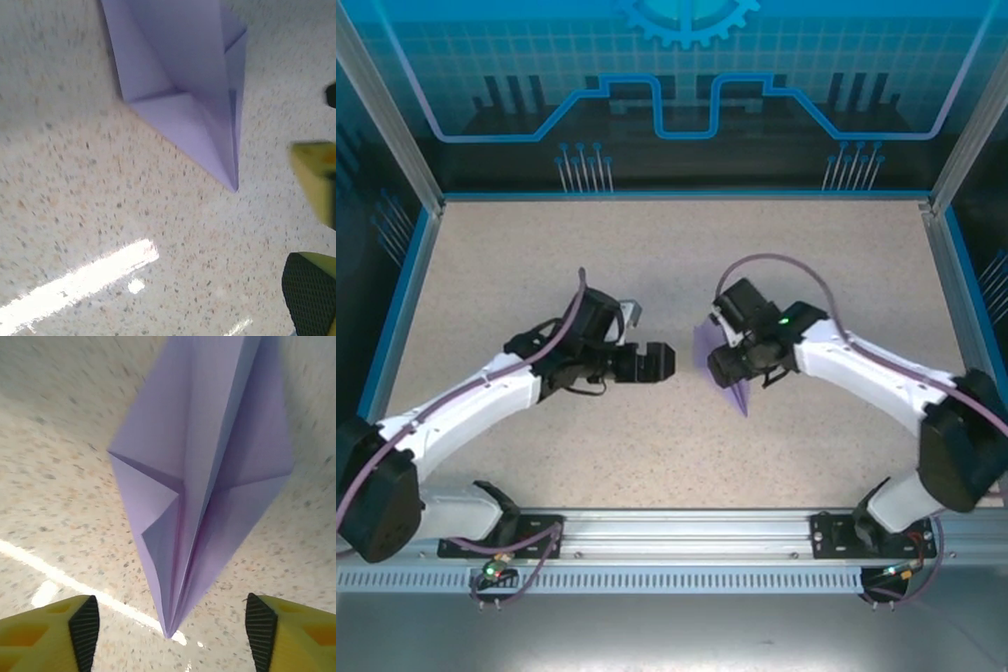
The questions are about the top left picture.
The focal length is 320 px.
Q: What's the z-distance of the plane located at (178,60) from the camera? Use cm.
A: ~24.1 cm
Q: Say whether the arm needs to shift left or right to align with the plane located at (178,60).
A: Right
